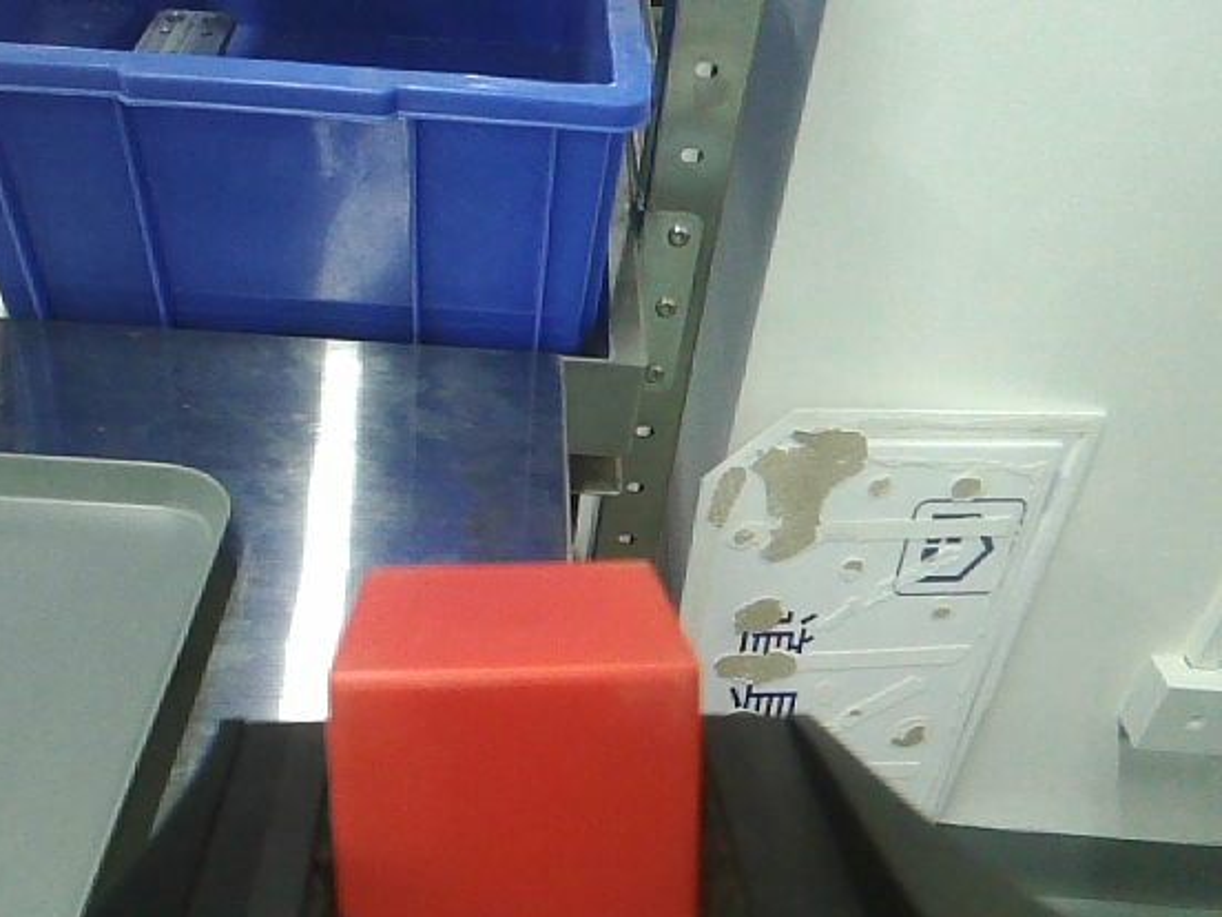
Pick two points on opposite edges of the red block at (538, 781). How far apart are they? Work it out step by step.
Actual size: about 3.3 cm
Endpoints: (332, 788), (701, 776)
Size in pixels = sqrt((701 - 332)^2 + (788 - 776)^2) = 369 px
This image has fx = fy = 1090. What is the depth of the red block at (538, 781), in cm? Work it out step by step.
Distance from the camera = focal length * actual size / size in pixels = 1090 * 3.3 / 369 = 9.7 cm
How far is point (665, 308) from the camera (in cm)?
71.5
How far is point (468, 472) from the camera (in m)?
0.486
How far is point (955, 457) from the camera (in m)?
0.882
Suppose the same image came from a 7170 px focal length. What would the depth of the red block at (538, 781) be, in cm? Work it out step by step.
Distance from the camera = focal length * actual size / size in pixels = 7170 * 3.3 / 369 = 64.1 cm
